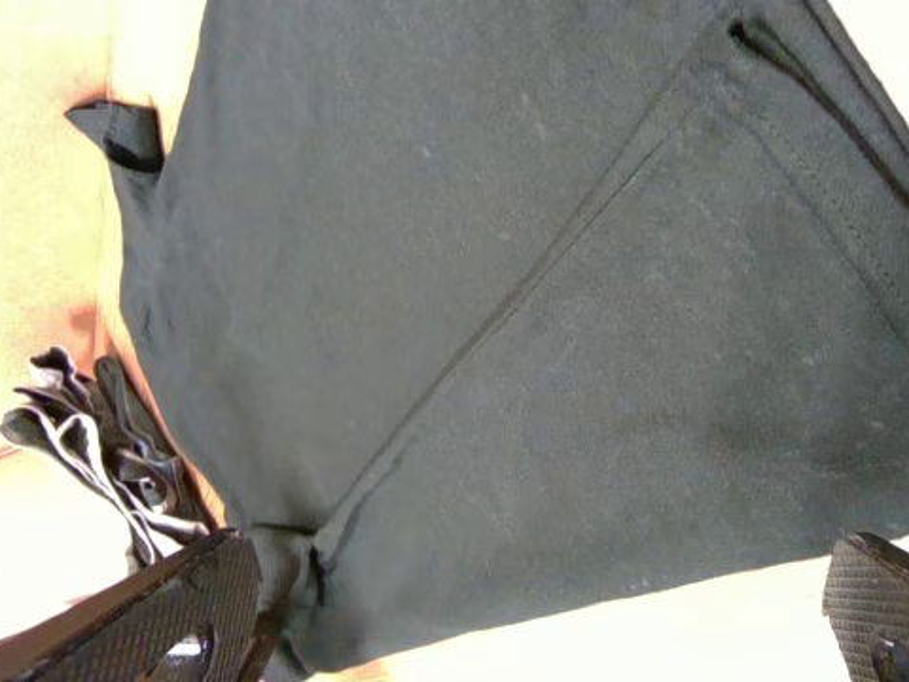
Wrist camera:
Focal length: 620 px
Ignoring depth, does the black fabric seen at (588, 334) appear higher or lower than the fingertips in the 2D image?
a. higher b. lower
a.
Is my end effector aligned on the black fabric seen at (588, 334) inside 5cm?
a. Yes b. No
a.
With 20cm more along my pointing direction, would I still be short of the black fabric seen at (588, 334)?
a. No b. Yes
a.
